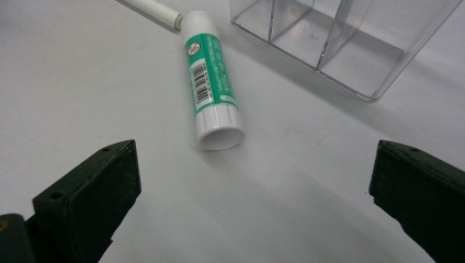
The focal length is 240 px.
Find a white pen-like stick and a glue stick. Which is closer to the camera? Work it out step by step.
White pen-like stick: at (160, 12), depth ≈ 19.5 cm
Glue stick: at (218, 123), depth ≈ 12.0 cm
Depths: 12.0 < 19.5
Answer: glue stick
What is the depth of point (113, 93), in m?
0.16
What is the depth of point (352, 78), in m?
0.16
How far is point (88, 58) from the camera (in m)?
0.18
